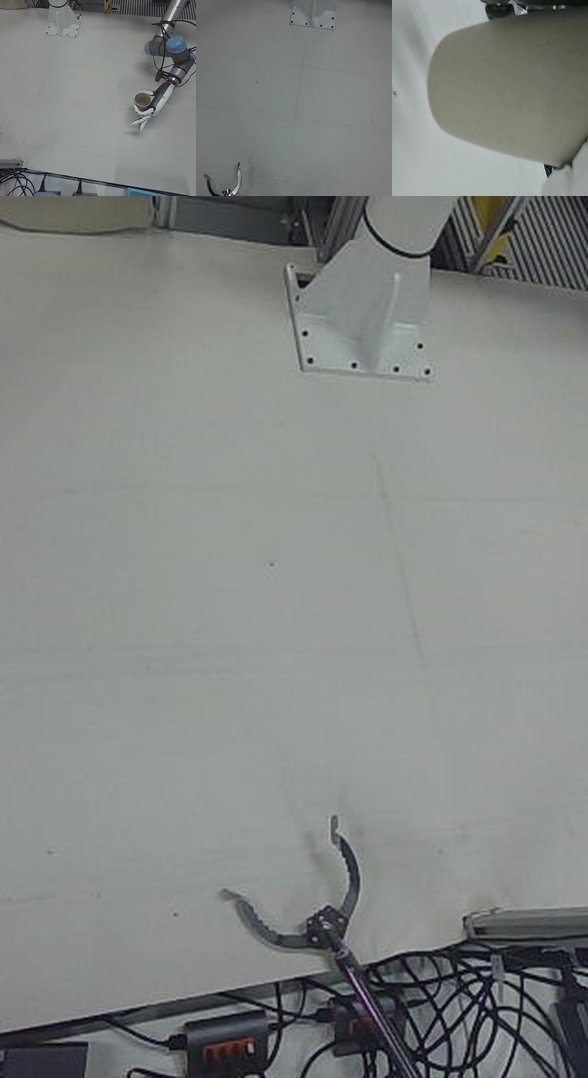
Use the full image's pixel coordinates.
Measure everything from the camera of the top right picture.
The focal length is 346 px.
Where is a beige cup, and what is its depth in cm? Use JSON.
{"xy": [524, 94], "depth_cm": 12.2}
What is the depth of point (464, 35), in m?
0.15
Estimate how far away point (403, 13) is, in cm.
27.8
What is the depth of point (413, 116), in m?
0.27
